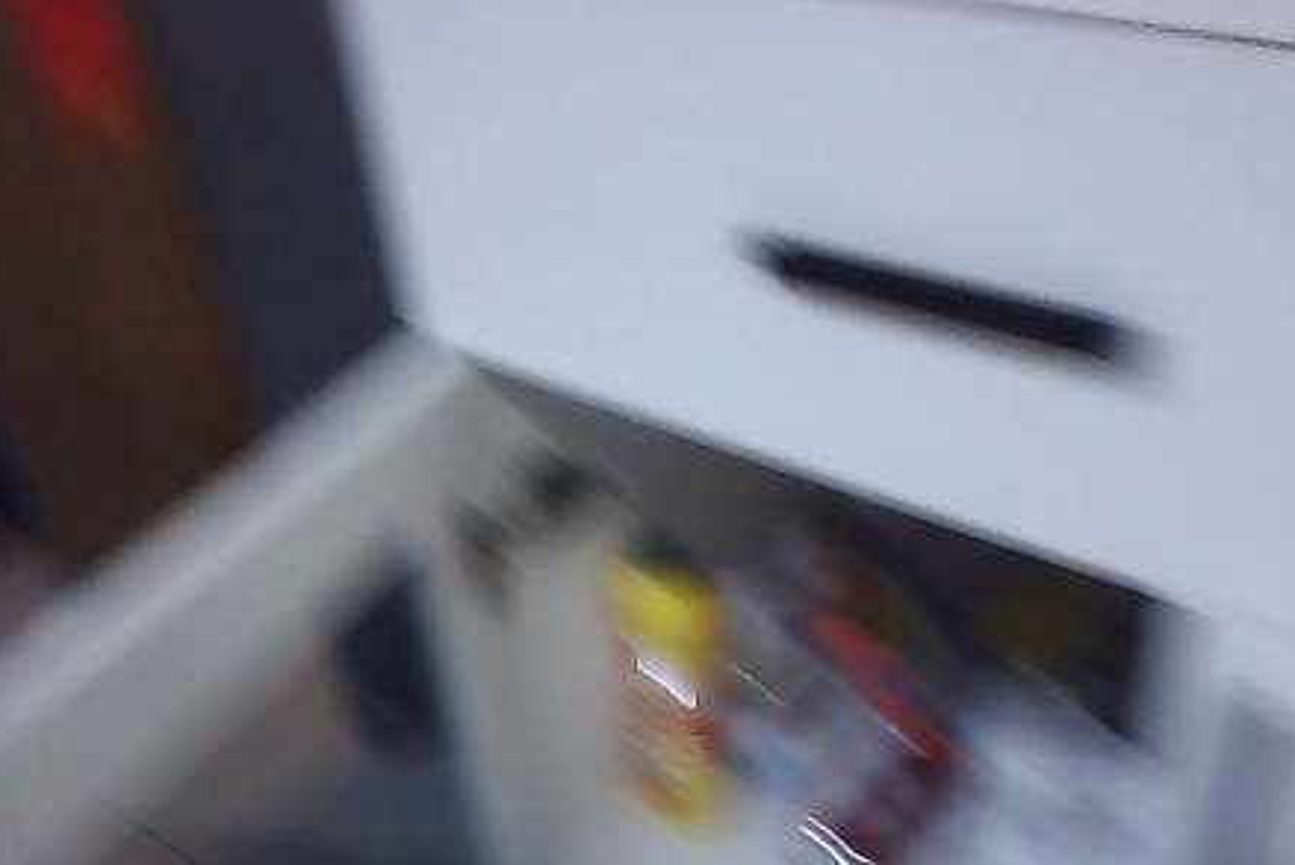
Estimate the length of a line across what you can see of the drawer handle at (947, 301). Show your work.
Actual size ≈ 14.8 cm
Opposite edges: (751, 253), (1135, 347)
Size in pixels = √((1135 - 751)² + (347 - 253)²) = 395 px
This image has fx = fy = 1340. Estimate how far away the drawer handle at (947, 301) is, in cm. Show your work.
Distance = focal length · actual size / size in pixels = 1340 · 14.8 / 395 = 50.2 cm
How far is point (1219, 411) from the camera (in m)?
0.439
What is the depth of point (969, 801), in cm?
96.3
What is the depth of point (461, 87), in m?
0.574
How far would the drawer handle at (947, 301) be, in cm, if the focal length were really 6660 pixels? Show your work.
Distance = focal length · actual size / size in pixels = 6660 · 14.8 / 395 = 249.5 cm
